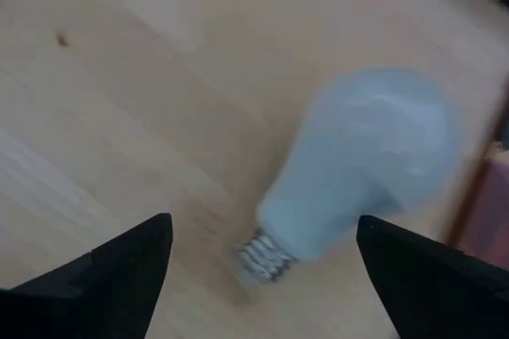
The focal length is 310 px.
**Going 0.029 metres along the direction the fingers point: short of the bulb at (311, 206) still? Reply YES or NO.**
NO.

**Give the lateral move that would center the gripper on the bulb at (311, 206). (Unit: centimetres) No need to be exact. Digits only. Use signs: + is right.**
+2

